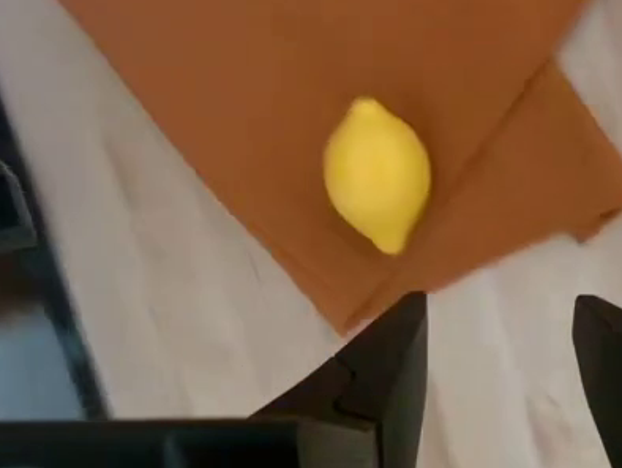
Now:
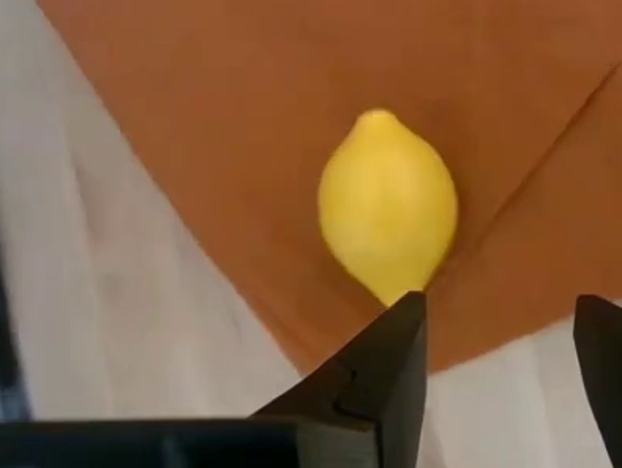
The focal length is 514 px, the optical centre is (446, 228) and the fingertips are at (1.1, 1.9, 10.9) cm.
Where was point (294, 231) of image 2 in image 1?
[304, 193]
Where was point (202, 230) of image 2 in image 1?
[227, 195]
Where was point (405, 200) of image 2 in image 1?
[392, 171]
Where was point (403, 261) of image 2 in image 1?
[393, 217]
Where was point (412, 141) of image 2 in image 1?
[394, 123]
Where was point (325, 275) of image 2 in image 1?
[331, 228]
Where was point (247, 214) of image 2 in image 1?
[263, 181]
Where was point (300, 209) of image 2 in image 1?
[306, 176]
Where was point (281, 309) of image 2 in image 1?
[298, 255]
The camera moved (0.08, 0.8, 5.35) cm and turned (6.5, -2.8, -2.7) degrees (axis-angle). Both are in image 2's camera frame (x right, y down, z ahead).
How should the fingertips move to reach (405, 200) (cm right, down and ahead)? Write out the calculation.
In image 1: (392, 171)
Lens distortion: small
With the camera's turn undone = (392, 171) rotated by (-6.5, 2.8, 2.7) degrees = (419, 228)
Disparity in y = 228 − 200 = 28 px
Pixels from centre = 228 − 228 = 0 px
Depth = (focal length × move down − pixels from centre × move ahead) / disparity = (514 × 0.8 − 0 × 5.35) / 28 = (411.2 − 0) / 28 = 411.2 / 28 = 14.7 cm
Right of the camera = (x − centre x) × depth / focal length = (405 − 446) × 14.7 / 514 = -1.2 cm
Down from the camera = (y − centre y) × depth / focal length = (200 − 228) × 14.7 / 514 = -0.8 cm
Offset = (right, down, depth) − fingertips = (-1.2, -0.8, 14.7) − (1.1, 1.9, 10.9) = (-2.3, -2.7, 3.8) cm
If I closed now, would that point be between the fingertips? no
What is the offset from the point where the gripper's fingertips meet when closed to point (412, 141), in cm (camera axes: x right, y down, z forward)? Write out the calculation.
In image 1: (394, 123)
Lens distortion: small
With the camera's turn undone = (394, 123) rotated by (-6.5, 2.8, 2.7) degrees = (423, 181)
Disparity in y = 181 − 141 = 40 px
Pixels from centre = 181 − 228 = -47 px
Depth = (focal length × move down − pixels from centre × move ahead) / disparity = (514 × 0.8 − (-47) × 5.35) / 40 = (411.2 − (-251.45)) / 40 = 662.65 / 40 = 16.6 cm
Right of the camera = (x − centre x) × depth / focal length = (412 − 446) × 16.6 / 514 = -1.1 cm
Down from the camera = (y − centre y) × depth / focal length = (141 − 228) × 16.6 / 514 = -2.8 cm
Offset = (right, down, depth) − fingertips = (-1.1, -2.8, 16.6) − (1.1, 1.9, 10.9) = (-2.2, -4.7, 5.7) cm
If I closed now, would that point be between the fingertips? no
